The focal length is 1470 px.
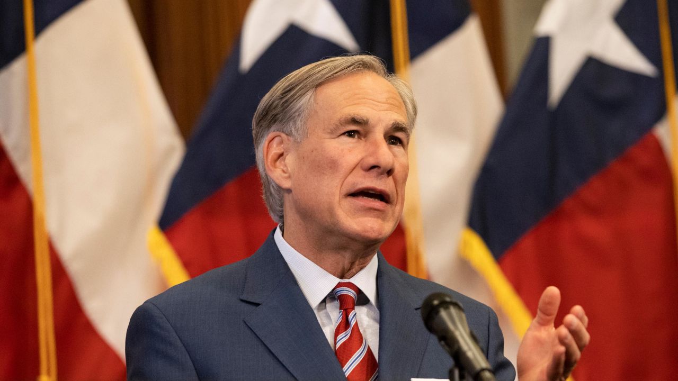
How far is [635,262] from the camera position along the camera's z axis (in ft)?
20.8

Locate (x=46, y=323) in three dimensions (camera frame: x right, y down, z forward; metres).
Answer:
(-1.05, 0.48, 5.29)

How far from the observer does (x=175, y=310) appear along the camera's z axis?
3281 millimetres

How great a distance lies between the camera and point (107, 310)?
17.9ft

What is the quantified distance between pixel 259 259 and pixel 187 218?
6.35 feet

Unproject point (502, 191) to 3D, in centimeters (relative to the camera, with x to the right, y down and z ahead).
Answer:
(68, 1, 608)

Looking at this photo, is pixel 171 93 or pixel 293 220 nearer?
pixel 293 220

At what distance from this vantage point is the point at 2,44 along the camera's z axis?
5410mm

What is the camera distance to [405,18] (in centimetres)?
630

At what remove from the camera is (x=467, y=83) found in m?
6.34

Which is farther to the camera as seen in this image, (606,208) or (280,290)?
(606,208)

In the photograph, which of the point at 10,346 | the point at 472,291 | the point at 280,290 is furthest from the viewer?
the point at 472,291

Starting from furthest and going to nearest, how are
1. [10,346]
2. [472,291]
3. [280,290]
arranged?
[472,291] > [10,346] > [280,290]

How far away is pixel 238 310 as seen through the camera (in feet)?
11.0

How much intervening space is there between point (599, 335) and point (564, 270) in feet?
1.02

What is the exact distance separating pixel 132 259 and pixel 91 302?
0.74ft

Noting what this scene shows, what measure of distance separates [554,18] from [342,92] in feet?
9.11

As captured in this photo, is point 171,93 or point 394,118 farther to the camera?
point 171,93

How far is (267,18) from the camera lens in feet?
19.4

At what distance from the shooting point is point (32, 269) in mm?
5371

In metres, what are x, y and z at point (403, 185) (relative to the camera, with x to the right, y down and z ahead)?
(0.16, -0.01, 3.74)

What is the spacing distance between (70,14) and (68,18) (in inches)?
0.9

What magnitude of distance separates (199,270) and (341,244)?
6.72ft
